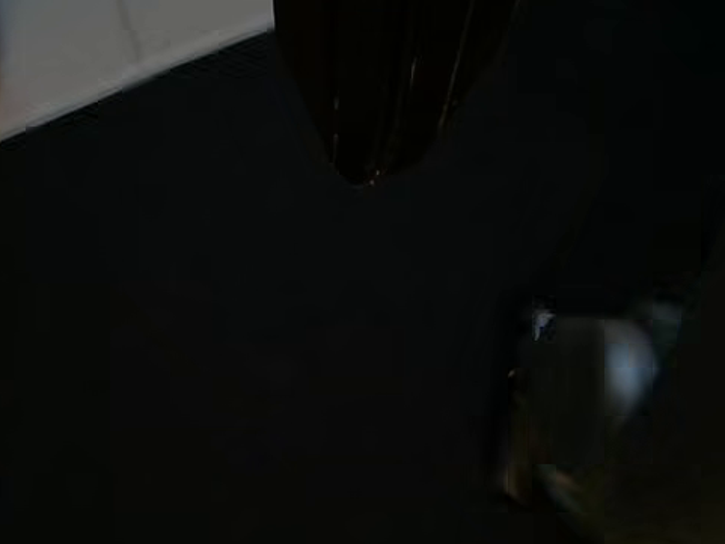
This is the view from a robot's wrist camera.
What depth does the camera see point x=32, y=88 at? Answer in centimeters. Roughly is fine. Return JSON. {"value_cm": 76}
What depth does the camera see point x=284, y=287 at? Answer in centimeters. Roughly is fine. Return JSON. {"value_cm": 61}
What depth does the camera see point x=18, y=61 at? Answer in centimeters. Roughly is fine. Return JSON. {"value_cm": 78}
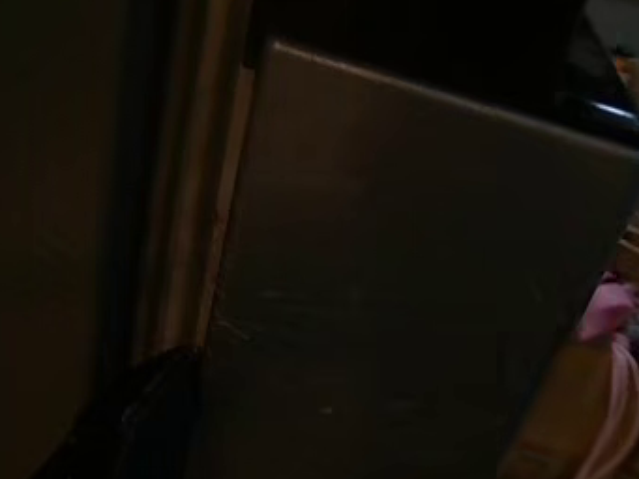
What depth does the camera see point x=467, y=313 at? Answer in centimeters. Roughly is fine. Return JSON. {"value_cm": 10}
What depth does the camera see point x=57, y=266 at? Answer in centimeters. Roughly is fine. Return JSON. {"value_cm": 11}
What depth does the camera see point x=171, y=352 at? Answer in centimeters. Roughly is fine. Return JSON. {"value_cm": 10}
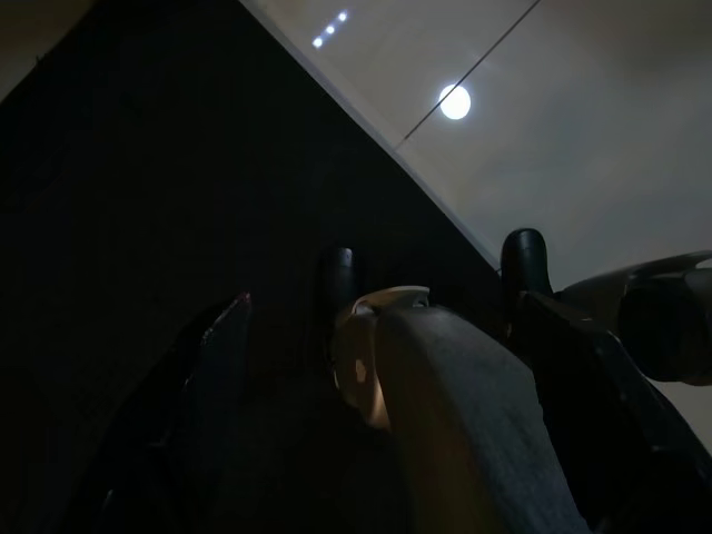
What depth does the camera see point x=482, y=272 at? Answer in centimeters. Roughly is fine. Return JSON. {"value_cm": 60}
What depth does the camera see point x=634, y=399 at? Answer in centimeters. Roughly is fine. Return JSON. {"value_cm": 7}
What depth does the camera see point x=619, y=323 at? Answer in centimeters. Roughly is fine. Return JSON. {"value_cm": 34}
